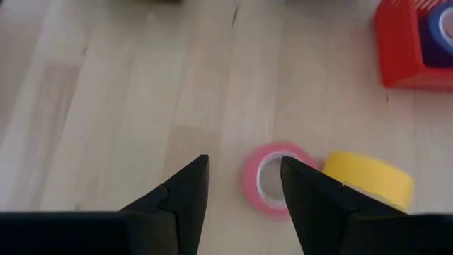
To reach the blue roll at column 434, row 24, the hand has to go right.
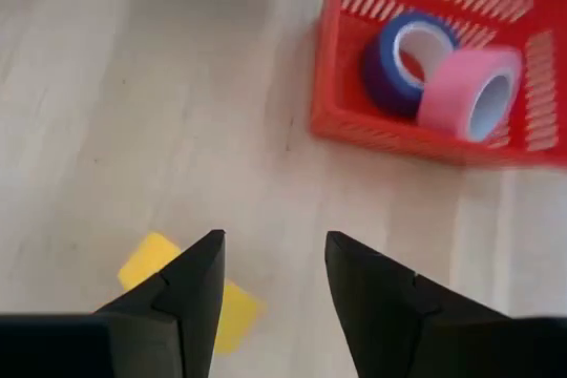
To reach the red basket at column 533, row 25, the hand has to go right.
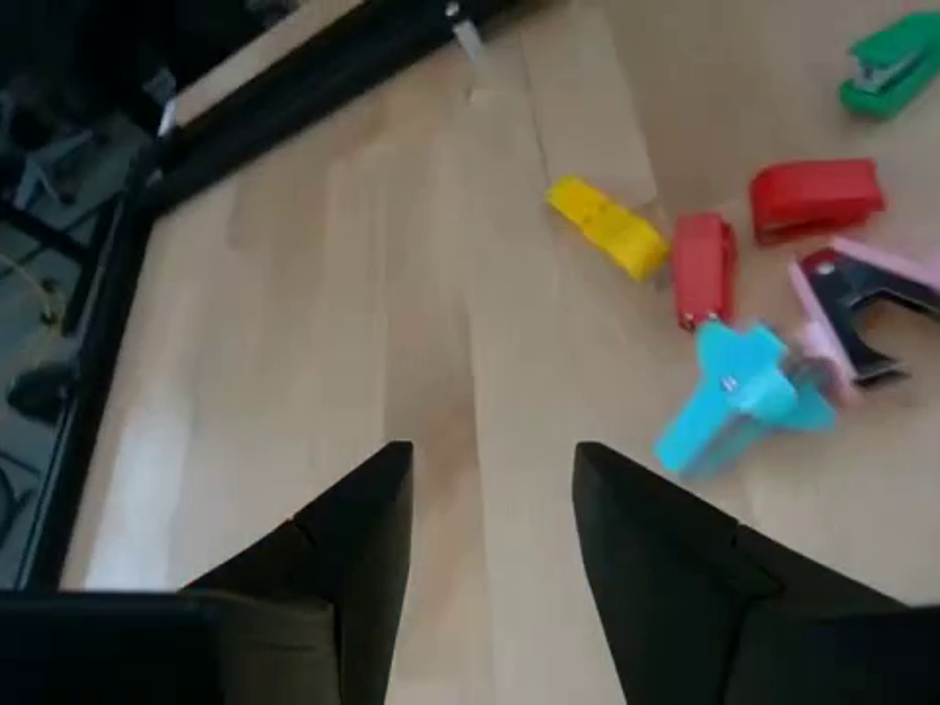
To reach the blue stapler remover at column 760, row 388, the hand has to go right.
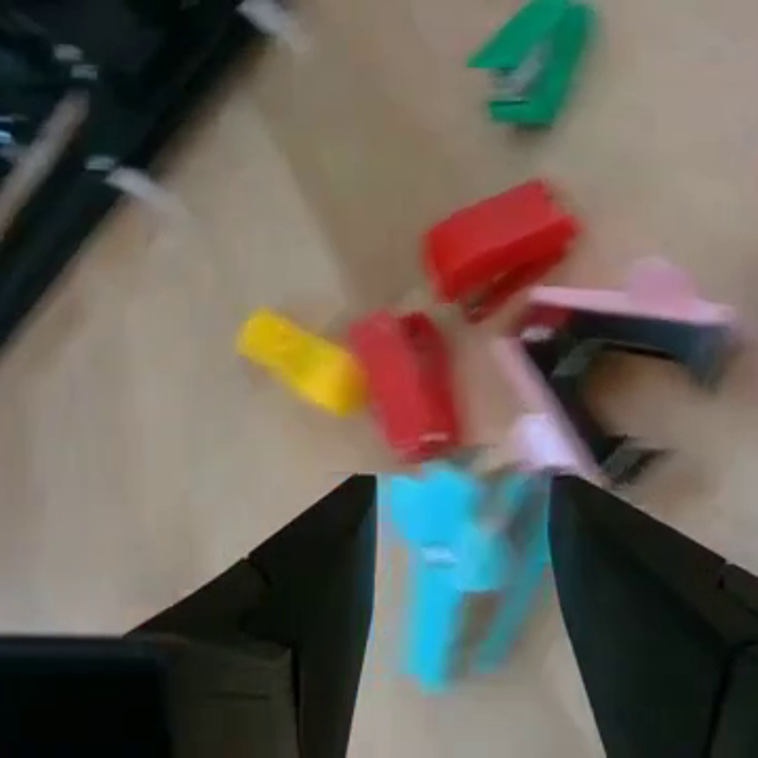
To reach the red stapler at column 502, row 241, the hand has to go right.
